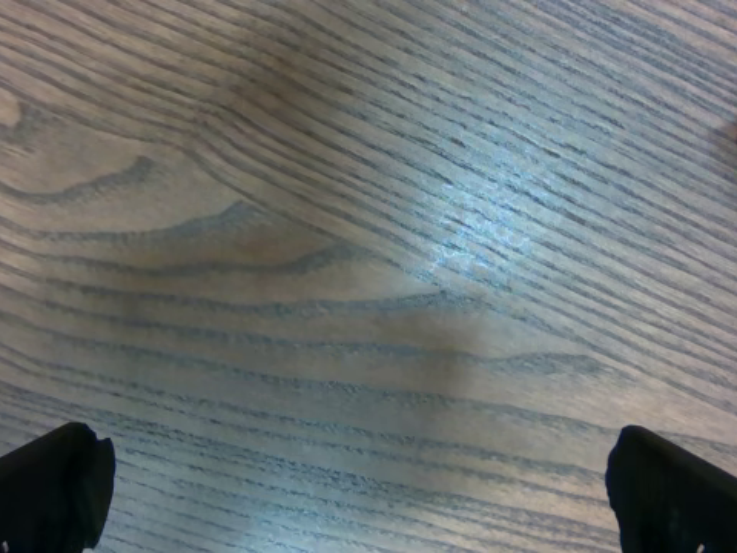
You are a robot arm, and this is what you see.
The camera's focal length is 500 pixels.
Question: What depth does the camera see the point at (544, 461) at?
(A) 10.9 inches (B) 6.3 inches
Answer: (B) 6.3 inches

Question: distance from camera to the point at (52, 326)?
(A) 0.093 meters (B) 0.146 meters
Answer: (B) 0.146 meters

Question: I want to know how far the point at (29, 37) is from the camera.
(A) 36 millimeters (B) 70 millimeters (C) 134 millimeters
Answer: (C) 134 millimeters

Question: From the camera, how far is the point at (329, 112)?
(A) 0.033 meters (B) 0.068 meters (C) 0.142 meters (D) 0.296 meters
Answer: (C) 0.142 meters

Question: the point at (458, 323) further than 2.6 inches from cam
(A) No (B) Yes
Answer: (B) Yes

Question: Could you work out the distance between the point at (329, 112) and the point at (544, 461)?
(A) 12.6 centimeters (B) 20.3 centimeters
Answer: (A) 12.6 centimeters

